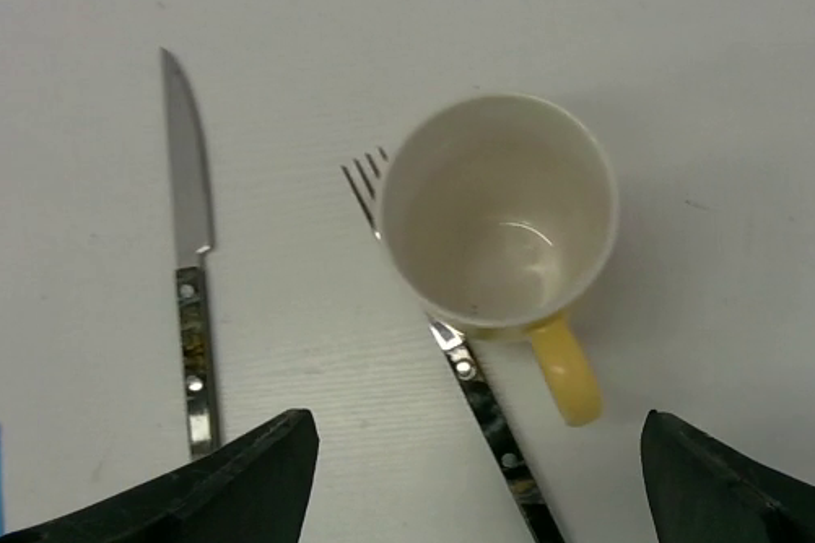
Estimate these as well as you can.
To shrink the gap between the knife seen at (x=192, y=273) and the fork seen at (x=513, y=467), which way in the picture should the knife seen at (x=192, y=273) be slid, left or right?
Right.

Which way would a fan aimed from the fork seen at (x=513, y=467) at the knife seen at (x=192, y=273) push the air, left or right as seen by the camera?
Left.

